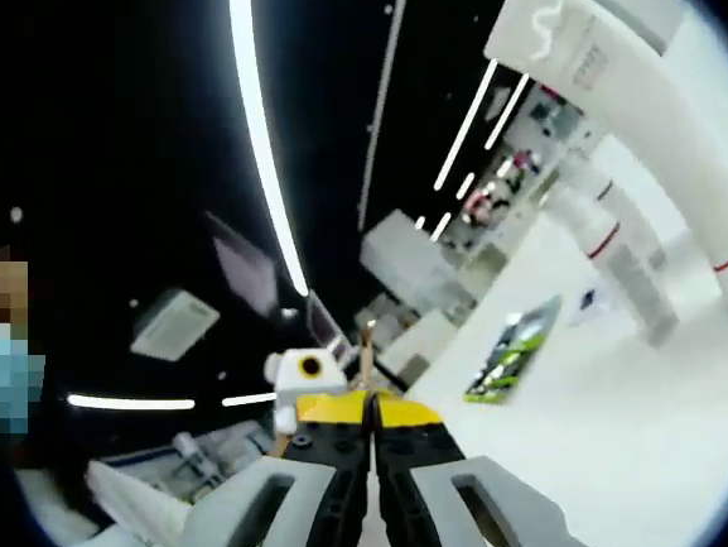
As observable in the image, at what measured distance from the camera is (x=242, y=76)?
1294 mm

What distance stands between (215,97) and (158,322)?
2.223 m

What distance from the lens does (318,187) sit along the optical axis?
3382mm

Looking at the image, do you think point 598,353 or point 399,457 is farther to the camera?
point 598,353

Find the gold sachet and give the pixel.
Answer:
(366, 345)

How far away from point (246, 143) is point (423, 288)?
344.2 centimetres

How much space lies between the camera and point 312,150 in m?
2.820

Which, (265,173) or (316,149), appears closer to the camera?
(265,173)

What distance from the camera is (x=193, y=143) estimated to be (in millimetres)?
1677

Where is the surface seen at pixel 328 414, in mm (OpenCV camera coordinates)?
(-12, 48, 81)

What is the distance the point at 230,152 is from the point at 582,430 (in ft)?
8.572

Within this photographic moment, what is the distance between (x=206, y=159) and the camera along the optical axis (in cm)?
188.1

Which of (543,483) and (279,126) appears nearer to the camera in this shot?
(543,483)

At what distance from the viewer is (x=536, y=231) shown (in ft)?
2.557

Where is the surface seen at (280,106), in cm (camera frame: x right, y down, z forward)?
(-79.3, -156.1, 208.0)

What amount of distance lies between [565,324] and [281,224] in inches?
120.64

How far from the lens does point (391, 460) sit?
6.1cm

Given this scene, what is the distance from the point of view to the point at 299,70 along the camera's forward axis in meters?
1.858
